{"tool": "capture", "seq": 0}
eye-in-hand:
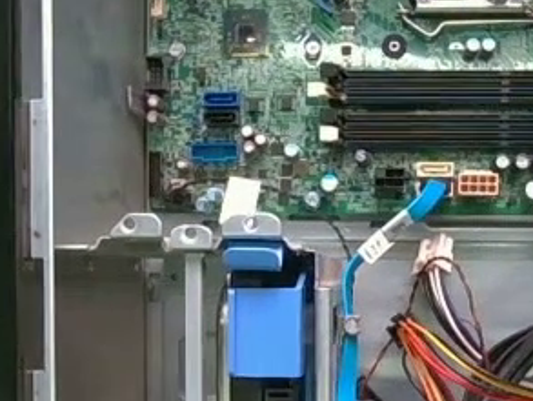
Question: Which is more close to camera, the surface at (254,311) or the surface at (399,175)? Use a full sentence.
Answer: The nearer to the camera, of the surface at (254,311) and the surface at (399,175), is the surface at (254,311).

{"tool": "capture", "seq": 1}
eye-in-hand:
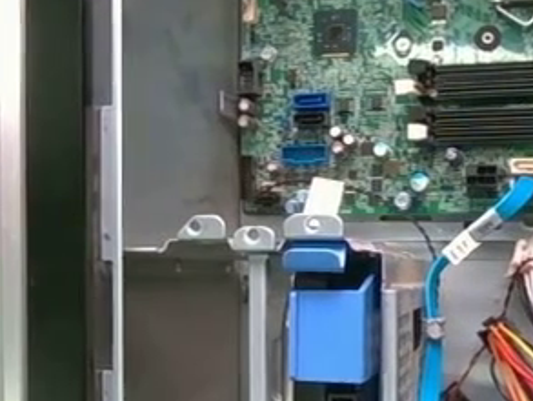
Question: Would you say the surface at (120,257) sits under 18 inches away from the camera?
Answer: Yes.

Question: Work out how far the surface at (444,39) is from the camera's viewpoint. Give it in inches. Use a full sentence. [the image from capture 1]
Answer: The estimated depth of the surface at (444,39) from the camera is 13.6 inches.

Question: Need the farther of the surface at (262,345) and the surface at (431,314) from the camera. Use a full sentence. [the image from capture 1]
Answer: Between the surface at (262,345) and the surface at (431,314), the more distant from the lens is the surface at (431,314).

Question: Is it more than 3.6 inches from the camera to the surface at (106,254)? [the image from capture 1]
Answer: Yes.

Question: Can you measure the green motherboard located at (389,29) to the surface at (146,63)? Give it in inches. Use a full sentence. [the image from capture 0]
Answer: A string stretched from the green motherboard located at (389,29) to the surface at (146,63) would measure 4.8 inches.

